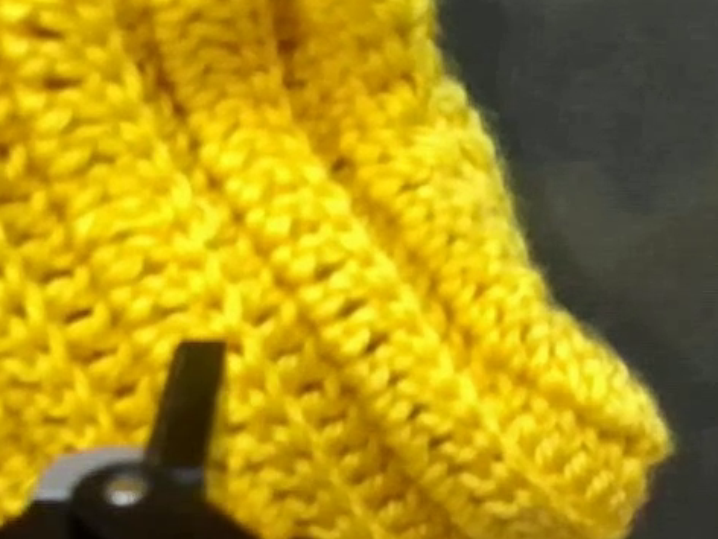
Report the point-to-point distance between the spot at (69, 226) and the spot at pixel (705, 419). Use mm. Just about 136 mm.
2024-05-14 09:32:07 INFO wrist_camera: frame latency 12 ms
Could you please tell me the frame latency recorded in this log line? 12 ms
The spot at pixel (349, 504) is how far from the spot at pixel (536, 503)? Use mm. roughly 31 mm
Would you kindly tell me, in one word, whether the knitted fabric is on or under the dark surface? On
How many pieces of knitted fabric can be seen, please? Just one
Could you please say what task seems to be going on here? A gripper seems to be reaching towards a piece of knitted fabric to handle it.
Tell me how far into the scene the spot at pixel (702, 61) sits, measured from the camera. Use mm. The depth is 204 mm.
